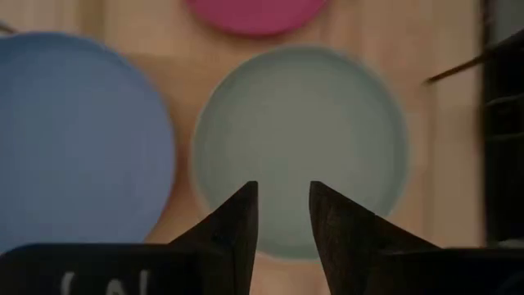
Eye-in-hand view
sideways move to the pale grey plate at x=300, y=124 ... Right 23 millimeters
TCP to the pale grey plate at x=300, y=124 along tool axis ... 140 millimeters
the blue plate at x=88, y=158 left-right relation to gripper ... Left
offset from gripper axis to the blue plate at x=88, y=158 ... Left 159 millimeters and down 27 millimeters
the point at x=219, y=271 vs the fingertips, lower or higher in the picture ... Lower
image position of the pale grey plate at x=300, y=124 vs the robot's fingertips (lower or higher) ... Higher
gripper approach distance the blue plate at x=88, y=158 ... 109 millimeters
